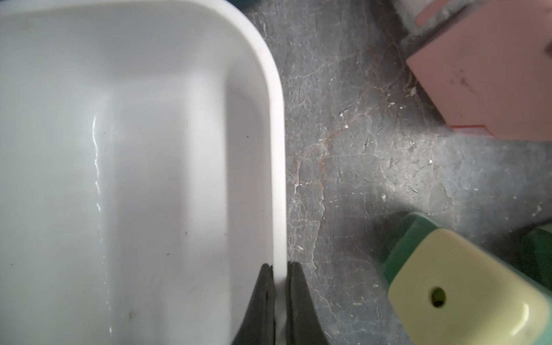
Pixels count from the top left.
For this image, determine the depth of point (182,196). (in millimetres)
150 millimetres

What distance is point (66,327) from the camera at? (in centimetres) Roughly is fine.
13 centimetres

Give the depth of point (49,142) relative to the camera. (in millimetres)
114 millimetres

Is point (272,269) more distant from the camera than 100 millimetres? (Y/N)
N

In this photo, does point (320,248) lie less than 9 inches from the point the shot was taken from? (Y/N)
Y

